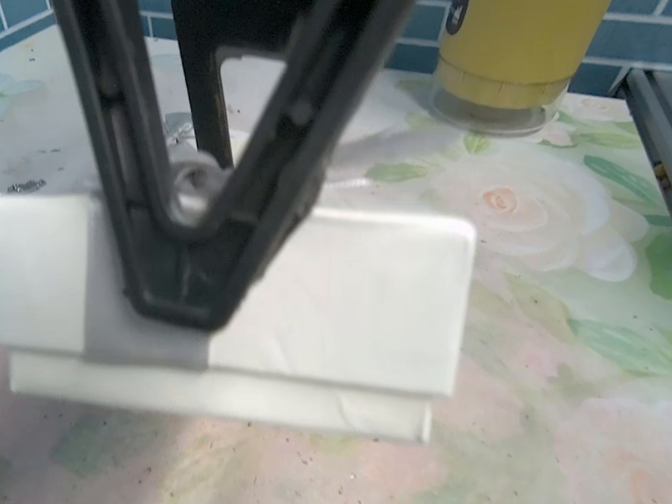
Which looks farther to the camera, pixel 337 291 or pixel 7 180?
pixel 7 180

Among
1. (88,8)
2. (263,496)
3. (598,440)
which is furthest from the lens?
(598,440)

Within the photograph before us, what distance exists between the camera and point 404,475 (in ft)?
0.68

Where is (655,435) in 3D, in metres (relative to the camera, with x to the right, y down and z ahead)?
(0.143, 0.080, 0.249)

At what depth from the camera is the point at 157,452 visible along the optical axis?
18.9 centimetres

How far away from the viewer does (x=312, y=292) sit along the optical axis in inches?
2.70

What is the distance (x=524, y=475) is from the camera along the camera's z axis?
22.1 centimetres

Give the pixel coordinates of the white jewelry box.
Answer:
[343,306]

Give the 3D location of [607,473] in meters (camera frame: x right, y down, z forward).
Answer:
(0.114, 0.092, 0.230)

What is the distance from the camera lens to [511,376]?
25.8cm

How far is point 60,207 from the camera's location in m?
0.06

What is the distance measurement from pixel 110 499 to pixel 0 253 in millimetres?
153

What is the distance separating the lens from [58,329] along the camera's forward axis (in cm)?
6.4

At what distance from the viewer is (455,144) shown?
42.3cm

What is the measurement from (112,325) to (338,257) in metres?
0.04

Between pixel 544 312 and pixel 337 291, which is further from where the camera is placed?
pixel 544 312

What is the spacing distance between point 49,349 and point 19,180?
0.33 metres

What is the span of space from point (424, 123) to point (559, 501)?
308 mm
